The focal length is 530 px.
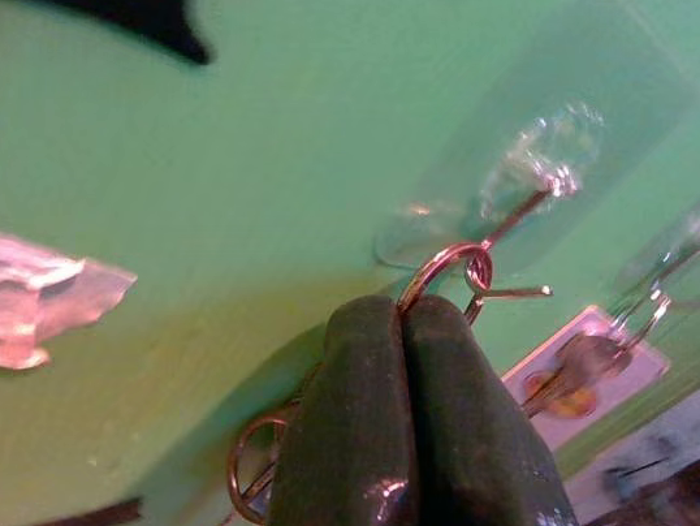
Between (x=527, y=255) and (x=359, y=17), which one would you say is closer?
(x=359, y=17)

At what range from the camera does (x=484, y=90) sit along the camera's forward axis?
9.0cm

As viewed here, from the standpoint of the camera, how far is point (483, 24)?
0.265ft

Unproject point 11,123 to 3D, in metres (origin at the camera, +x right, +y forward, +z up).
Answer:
(-0.039, 0.061, 0.016)

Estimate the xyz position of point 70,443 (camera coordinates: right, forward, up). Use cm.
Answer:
(-5.6, 10.5, -3.6)

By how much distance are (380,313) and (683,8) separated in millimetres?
78

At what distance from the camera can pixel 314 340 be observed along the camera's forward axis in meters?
0.115

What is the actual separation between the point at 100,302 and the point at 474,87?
0.070 metres

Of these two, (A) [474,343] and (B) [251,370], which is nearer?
(A) [474,343]

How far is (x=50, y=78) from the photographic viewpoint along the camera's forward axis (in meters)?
0.060

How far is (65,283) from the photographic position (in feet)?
0.257

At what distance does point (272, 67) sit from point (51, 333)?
5.4 centimetres

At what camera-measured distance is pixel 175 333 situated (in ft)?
0.316

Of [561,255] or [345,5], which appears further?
[561,255]

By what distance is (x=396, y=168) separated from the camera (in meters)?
0.093

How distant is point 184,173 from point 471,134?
0.050 metres

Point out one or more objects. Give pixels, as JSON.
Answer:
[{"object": "key ring", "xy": [441, 263]}]

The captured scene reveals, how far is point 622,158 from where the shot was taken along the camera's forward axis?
0.119m
